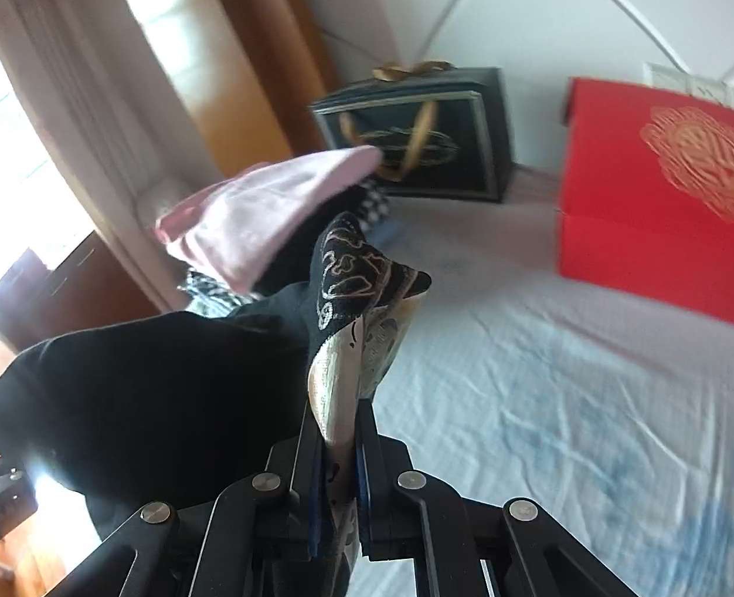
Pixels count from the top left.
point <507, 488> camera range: 21.8cm
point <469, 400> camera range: 28.0cm
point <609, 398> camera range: 23.6cm
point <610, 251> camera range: 29.5cm
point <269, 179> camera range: 39.4cm
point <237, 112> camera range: 67.4cm
